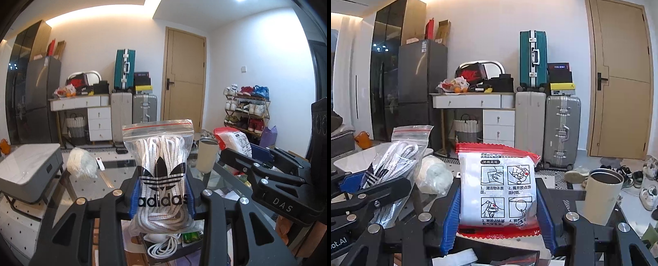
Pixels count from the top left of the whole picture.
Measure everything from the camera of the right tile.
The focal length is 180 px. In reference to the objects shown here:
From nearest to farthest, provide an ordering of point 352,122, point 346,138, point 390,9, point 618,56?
1. point 346,138
2. point 618,56
3. point 390,9
4. point 352,122

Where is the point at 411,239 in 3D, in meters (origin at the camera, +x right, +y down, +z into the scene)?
(-0.037, 0.045, 0.061)

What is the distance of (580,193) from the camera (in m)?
0.495

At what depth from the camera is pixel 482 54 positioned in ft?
7.185

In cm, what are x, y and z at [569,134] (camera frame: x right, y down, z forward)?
(70.8, 0.7, 159.7)

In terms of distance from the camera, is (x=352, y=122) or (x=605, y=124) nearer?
(x=605, y=124)

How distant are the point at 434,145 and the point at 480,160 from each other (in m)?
2.165

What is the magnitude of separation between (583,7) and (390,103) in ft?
9.690

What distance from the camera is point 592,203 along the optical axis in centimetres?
32.2

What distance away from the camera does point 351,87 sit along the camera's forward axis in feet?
8.254

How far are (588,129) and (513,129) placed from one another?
97.2 centimetres

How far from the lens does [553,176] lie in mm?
1544

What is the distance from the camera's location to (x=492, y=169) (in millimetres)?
110

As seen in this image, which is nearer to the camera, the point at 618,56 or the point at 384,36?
the point at 618,56

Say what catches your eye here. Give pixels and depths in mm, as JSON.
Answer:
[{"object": "beige cup", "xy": [603, 194], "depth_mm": 298}]

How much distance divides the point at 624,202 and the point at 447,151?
6.555 feet

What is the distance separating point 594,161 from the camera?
1.848 m

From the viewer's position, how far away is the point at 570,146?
5.317 feet
